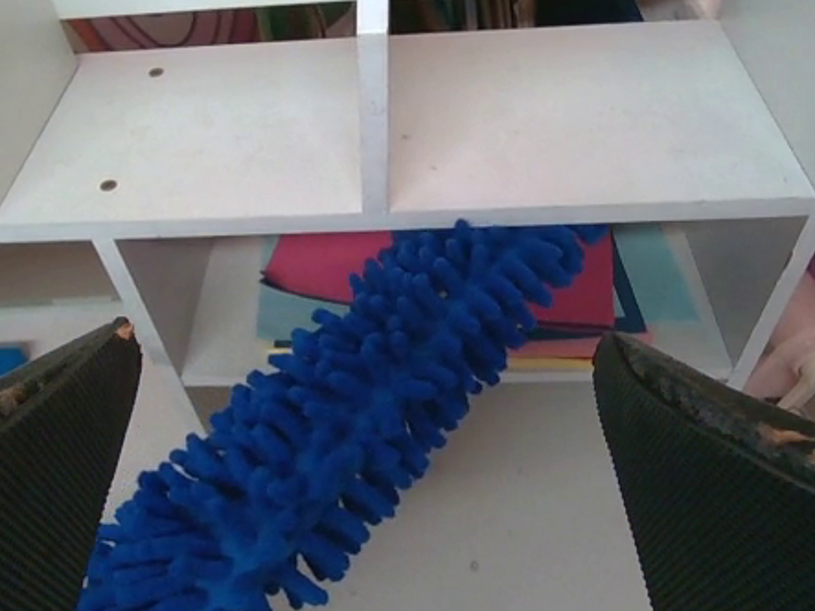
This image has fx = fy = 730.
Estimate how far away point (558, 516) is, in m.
0.475
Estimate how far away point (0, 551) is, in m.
0.095
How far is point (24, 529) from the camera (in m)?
0.102
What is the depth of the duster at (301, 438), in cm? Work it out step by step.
Real size ~ 7.8 cm
Endpoints: (235, 385), (395, 513)
Size in pixels = sqrt((395 - 235)**2 + (513 - 385)**2) = 205 px
Depth = focal length * real size / size in pixels = 730 * 7.8 / 205 = 27.8 cm
